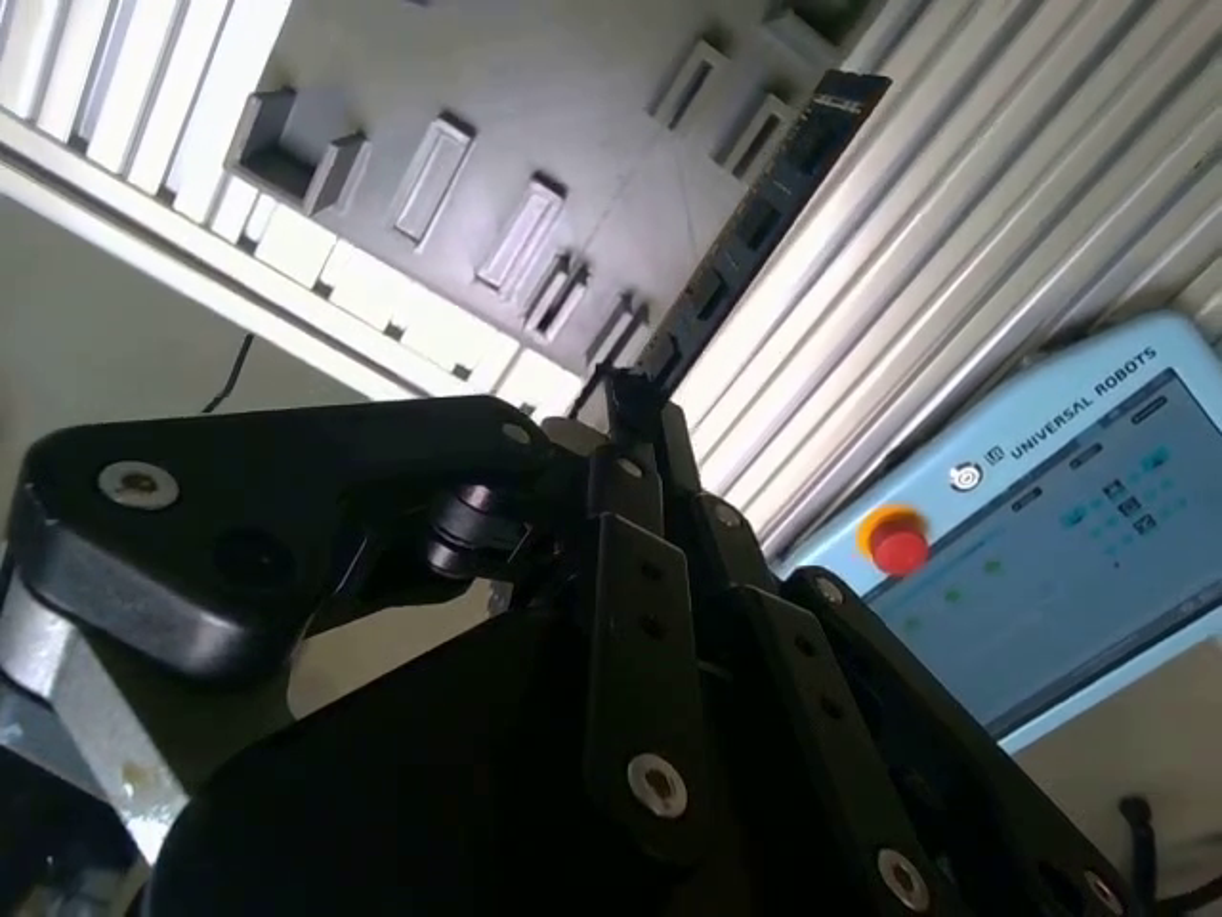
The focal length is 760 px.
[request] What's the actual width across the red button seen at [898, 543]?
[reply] That'd be about 2.9 cm.
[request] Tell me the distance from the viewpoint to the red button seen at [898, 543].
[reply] About 38.9 cm.
